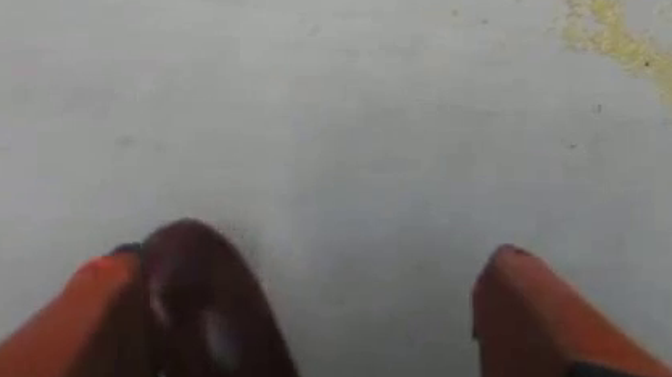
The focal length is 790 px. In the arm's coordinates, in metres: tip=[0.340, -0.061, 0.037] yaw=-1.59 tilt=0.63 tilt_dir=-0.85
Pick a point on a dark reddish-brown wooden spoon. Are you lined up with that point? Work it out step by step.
Dark reddish-brown wooden spoon: at (216, 353)
Where the gripper would land if lowered vertically: (219, 260)
Error right in the picture ~ -0.016 m
Error up in the picture ~ -0.006 m
Picture right, in the arm's axes = (cos(yaw), sin(yaw)) = (cos(-1.59), sin(-1.59)) = (-0.019, -1.000)
Picture up, in the arm's axes = (-sin(yaw), cos(yaw)) = (1.000, -0.019)
Move = error right * picture right + error up * picture up = -0.016 * (-0.019, -1.000) + (-0.006) * (1.000, -0.019) = (-0.006, 0.016) m
Goal = tip + move = (0.340, -0.061) + (-0.006, 0.016) = (0.334, -0.045) m
Distance to move = sqrt((-0.006)**2 + 0.016**2) = 0.017 m
Lined up (within 0.02 m)? 0.017 < 0.02, so yes
